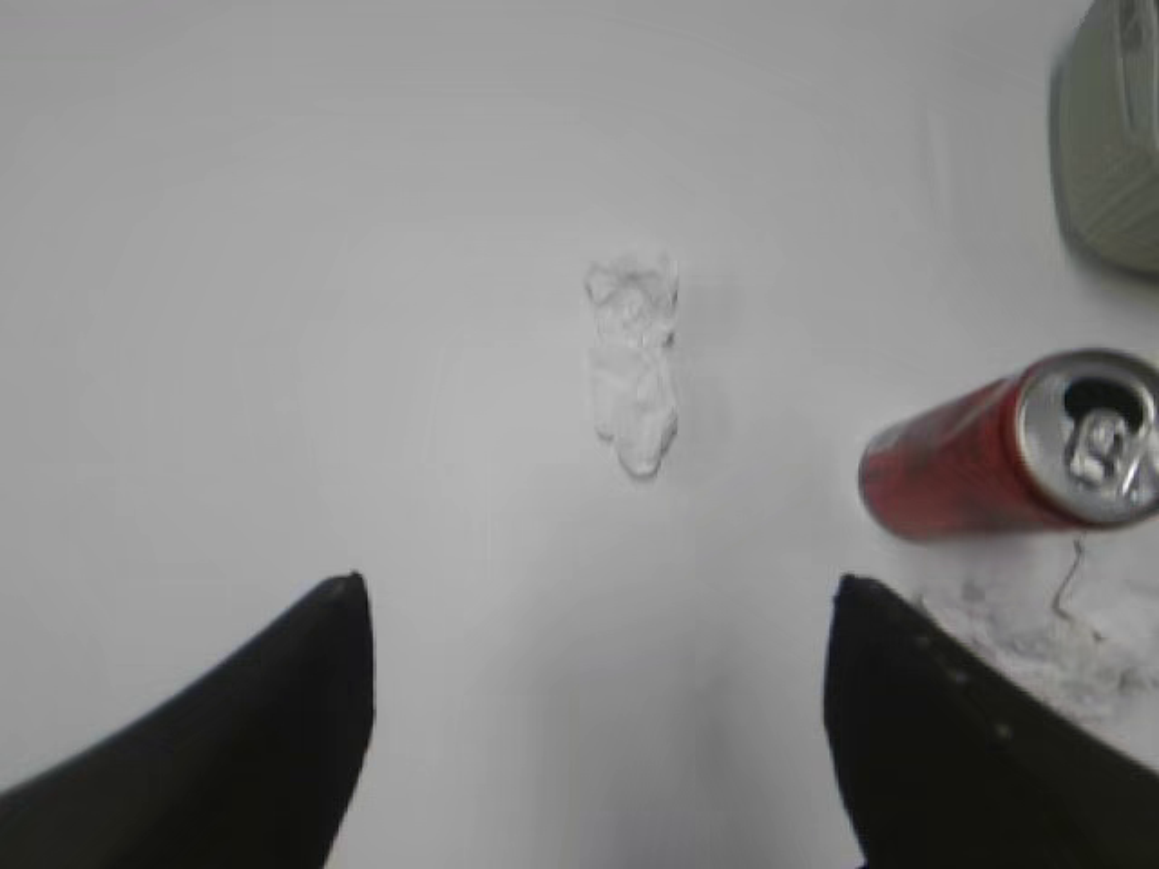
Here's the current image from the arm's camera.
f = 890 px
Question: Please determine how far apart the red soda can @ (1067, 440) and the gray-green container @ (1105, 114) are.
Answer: 187 mm

